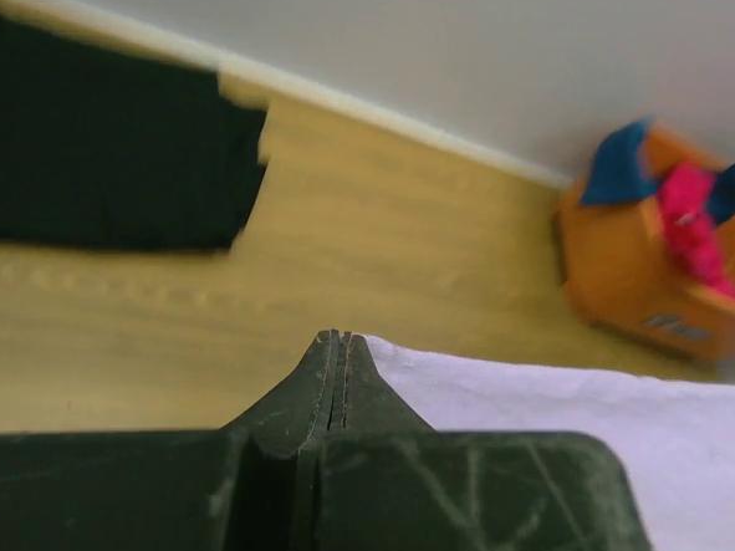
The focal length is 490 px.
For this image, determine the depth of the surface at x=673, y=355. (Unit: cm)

77.0

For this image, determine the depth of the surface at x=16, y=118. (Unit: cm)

42.1

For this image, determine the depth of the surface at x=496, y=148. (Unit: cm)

77.1

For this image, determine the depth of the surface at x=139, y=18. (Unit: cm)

55.8

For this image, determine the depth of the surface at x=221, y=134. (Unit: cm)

51.5

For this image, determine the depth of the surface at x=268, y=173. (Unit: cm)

56.4

